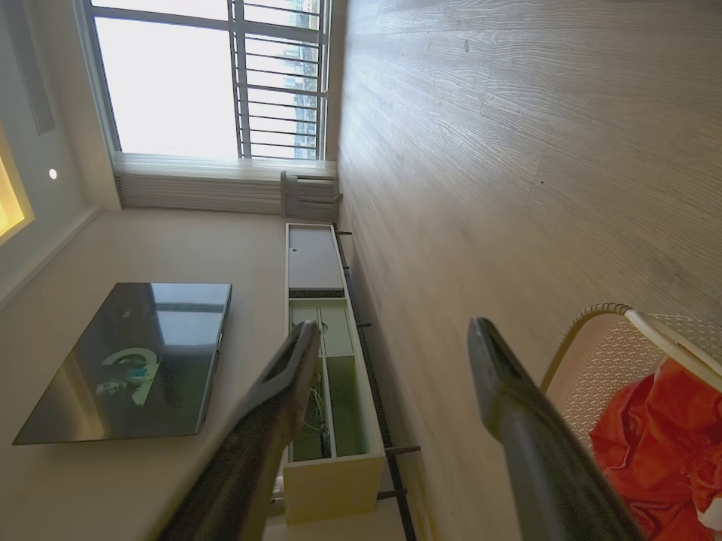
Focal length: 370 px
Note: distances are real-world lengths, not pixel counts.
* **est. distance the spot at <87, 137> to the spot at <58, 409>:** 2.43 m
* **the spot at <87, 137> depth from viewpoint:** 3.16 m
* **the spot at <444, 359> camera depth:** 1.17 m
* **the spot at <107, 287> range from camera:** 2.58 m
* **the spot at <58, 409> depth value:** 1.70 m
